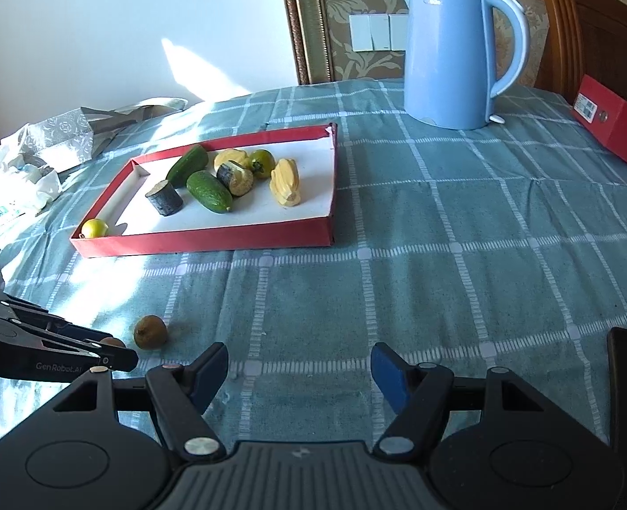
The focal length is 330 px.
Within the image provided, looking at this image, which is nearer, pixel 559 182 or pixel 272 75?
pixel 559 182

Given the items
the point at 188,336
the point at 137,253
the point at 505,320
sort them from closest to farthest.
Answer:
the point at 505,320, the point at 188,336, the point at 137,253

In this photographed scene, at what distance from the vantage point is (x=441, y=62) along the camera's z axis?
0.398 metres

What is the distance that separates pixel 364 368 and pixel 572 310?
199 millimetres

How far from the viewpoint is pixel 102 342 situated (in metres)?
0.214

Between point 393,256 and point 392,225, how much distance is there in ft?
0.135

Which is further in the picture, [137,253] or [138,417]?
[137,253]

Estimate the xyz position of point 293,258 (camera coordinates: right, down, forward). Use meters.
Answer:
(-0.018, 0.004, 0.305)

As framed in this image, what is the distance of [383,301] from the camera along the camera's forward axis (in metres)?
0.262

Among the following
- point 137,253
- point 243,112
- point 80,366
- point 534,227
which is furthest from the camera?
point 243,112

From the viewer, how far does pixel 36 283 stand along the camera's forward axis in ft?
1.088

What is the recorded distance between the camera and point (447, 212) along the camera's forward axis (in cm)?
32.5

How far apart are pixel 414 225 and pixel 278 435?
0.226 meters

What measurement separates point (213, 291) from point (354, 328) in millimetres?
131

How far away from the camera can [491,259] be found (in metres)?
0.277

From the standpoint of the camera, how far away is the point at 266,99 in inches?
23.94

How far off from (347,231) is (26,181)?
64.4 centimetres

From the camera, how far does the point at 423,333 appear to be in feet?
0.779

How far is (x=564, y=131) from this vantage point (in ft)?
1.448

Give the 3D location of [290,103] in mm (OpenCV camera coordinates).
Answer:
(-42, -287, 579)

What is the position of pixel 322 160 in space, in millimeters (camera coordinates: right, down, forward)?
(11, -119, 407)

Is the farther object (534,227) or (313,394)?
(534,227)

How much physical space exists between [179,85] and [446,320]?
2.817ft
